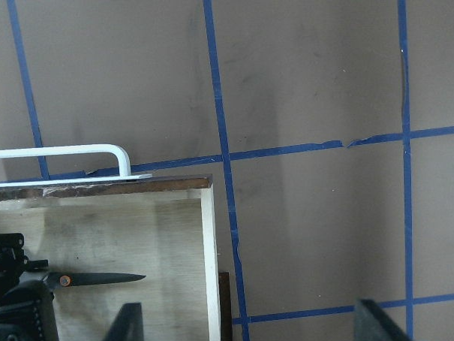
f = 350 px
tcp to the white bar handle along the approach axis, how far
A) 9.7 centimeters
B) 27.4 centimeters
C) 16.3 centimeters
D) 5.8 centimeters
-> C)
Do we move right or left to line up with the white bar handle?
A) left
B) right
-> A)
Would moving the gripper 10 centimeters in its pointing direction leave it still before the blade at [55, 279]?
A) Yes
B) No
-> A)
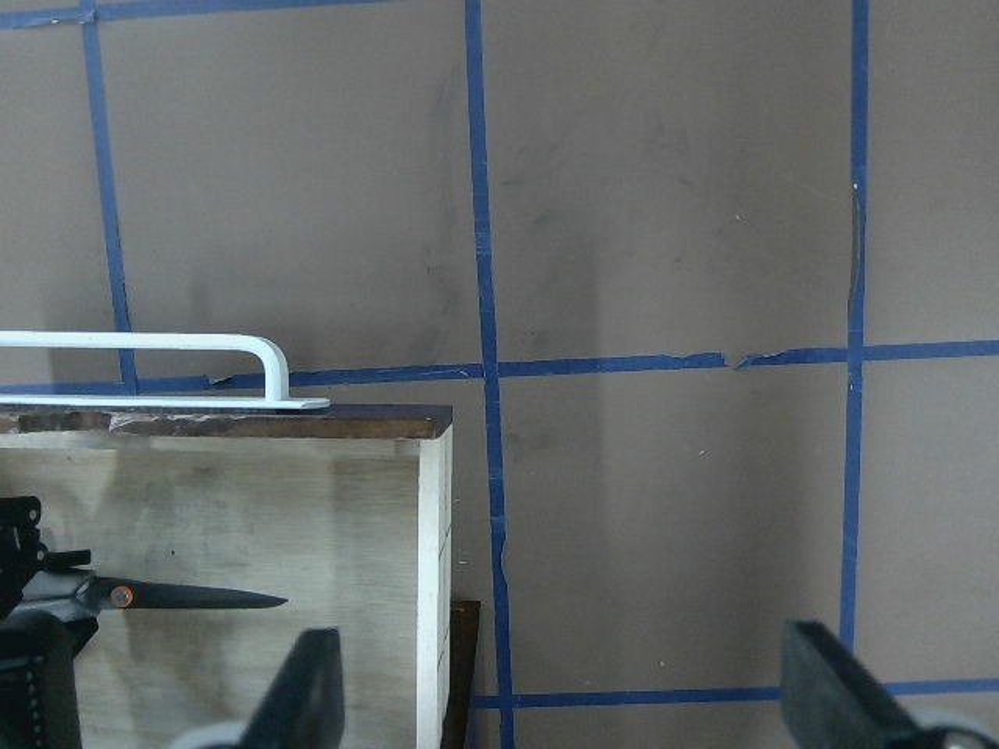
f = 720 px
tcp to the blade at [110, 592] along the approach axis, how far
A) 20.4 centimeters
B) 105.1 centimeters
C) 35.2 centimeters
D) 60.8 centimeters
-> A)
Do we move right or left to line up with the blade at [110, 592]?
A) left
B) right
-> A)
